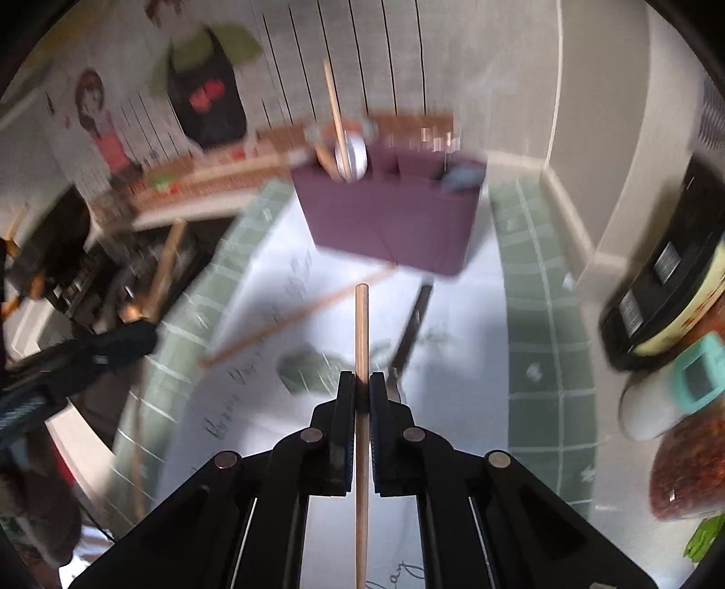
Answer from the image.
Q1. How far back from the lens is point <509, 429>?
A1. 0.183 m

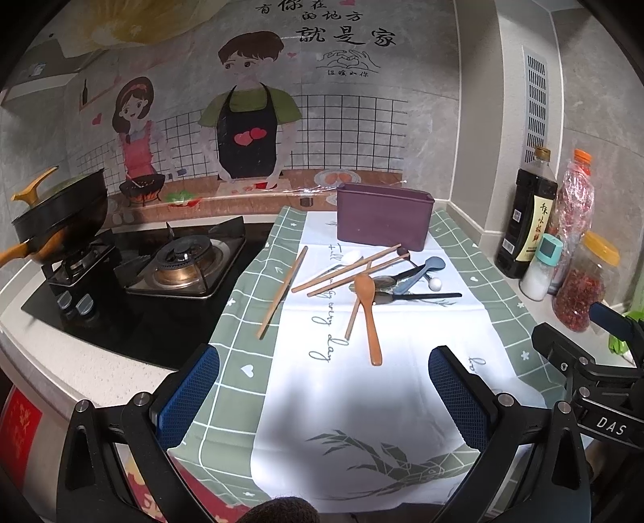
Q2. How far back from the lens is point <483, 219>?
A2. 0.447 m

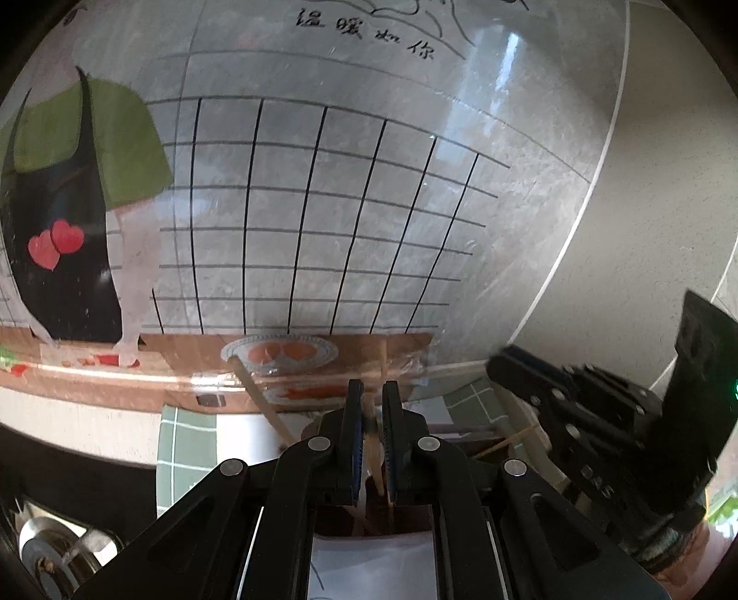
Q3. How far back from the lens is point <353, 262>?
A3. 0.225 m

